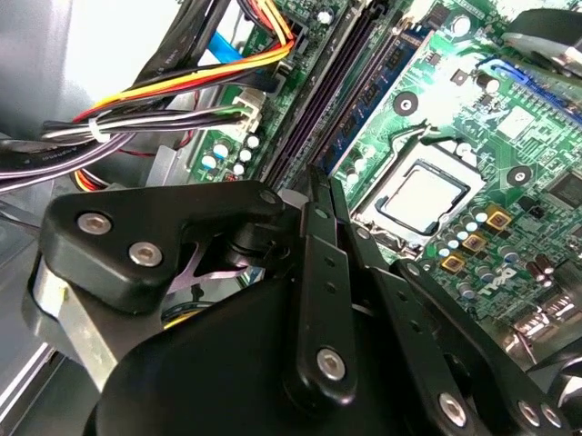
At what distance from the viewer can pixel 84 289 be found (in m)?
0.07

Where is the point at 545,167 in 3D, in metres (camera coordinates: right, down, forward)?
(0.134, -0.025, 0.187)

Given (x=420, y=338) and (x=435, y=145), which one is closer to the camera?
(x=420, y=338)

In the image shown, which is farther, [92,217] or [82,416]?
[82,416]

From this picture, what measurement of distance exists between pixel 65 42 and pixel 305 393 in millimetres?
216

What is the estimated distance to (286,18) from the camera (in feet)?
0.45

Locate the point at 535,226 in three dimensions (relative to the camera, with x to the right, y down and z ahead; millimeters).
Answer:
(142, 7, 207)

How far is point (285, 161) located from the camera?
0.19m

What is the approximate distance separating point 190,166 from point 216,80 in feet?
0.29

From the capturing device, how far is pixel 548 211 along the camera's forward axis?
0.20 m

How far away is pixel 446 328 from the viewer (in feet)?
0.35

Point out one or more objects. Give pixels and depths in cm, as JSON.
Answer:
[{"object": "processor socket", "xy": [424, 195], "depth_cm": 19.6}]

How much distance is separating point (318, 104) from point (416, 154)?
57mm

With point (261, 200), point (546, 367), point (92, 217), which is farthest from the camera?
point (546, 367)

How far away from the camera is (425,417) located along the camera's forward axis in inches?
2.47

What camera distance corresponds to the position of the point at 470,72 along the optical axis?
165mm

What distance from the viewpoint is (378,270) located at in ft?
0.35

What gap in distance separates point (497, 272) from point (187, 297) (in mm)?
218
